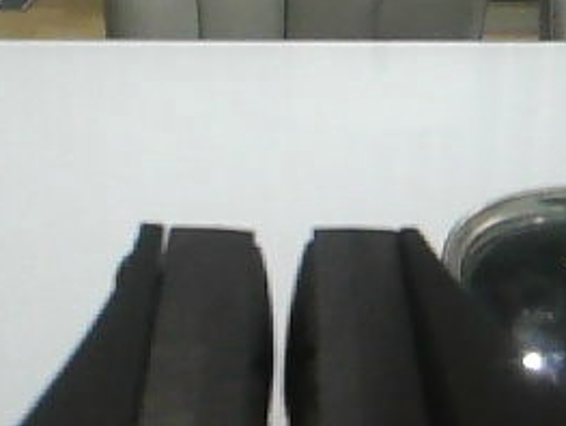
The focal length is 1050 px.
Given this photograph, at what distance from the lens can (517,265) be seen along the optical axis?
1.289 ft

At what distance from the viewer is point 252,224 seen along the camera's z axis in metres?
0.587

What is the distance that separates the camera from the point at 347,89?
30.82 inches

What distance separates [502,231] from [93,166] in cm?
32.3

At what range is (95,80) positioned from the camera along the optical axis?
0.784 m

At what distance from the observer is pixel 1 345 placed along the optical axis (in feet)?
1.587

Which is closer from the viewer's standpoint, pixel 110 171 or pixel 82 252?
pixel 82 252

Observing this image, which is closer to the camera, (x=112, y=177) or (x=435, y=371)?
(x=435, y=371)

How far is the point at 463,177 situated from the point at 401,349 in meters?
0.566

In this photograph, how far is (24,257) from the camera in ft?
1.808

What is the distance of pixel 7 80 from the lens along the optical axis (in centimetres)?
78.0

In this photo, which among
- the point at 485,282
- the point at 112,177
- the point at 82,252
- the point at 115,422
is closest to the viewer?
the point at 115,422

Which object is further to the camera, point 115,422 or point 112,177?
point 112,177

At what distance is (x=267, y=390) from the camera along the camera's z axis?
0.296ft

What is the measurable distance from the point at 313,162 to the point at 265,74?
0.542 feet

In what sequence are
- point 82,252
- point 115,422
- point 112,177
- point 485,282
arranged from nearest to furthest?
point 115,422 → point 485,282 → point 82,252 → point 112,177

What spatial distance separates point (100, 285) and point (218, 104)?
0.251 meters

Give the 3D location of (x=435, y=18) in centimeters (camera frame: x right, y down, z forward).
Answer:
(18.5, -23.4, 125.7)

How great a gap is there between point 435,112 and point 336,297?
0.657 metres

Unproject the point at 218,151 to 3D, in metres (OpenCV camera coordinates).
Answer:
(-0.041, -0.039, 0.675)

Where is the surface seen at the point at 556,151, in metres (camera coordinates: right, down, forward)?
(0.176, -0.040, 0.683)

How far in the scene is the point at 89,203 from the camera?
1.991 feet

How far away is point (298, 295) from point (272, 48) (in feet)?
2.558
